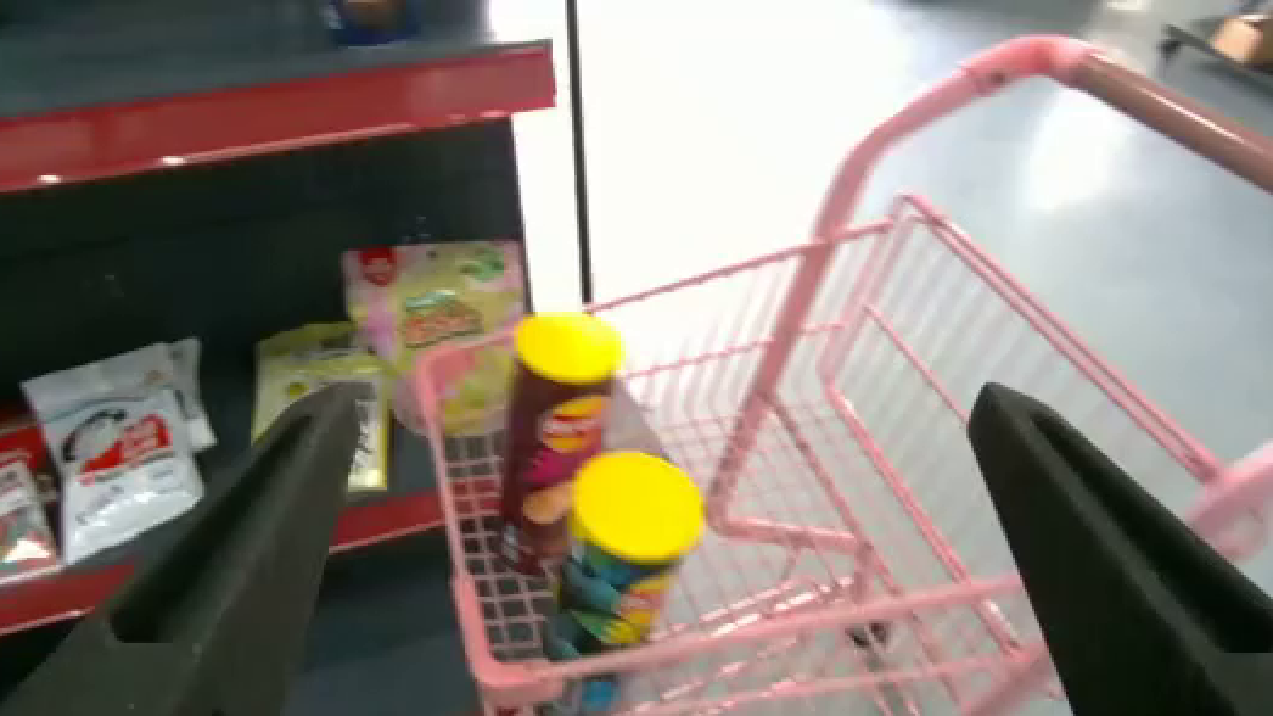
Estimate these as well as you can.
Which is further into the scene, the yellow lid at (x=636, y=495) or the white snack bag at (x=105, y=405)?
Looks like the white snack bag.
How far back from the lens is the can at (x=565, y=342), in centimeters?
Maybe 50.7 centimeters.
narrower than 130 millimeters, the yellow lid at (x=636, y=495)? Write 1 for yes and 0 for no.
1
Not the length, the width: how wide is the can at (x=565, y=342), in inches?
Somewhere near 2.5 inches.
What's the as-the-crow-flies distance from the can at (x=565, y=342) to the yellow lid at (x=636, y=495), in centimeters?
I get 13.2 centimeters.
